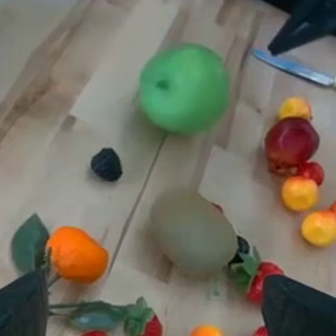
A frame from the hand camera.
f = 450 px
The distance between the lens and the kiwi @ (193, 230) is 31.9 cm.
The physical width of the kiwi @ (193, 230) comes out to 7.1 cm.
